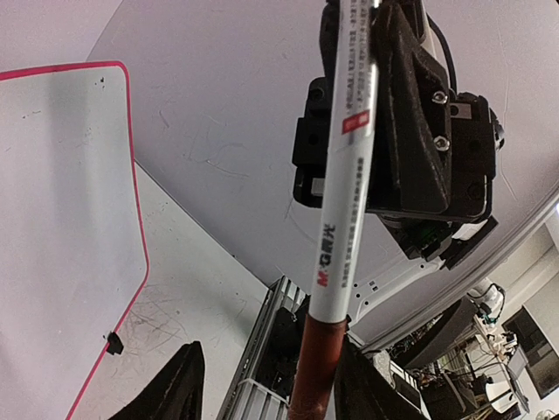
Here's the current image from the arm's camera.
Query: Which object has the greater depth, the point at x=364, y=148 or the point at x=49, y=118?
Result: point at x=49, y=118
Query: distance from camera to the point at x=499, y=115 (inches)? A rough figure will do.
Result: 18
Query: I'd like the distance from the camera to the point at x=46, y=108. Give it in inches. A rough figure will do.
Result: 7
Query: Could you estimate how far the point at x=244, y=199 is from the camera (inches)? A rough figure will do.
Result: 25
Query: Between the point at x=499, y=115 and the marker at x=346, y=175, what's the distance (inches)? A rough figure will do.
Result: 24
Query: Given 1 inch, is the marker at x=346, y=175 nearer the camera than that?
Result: No
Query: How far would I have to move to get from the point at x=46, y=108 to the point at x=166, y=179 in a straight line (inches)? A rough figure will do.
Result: 19
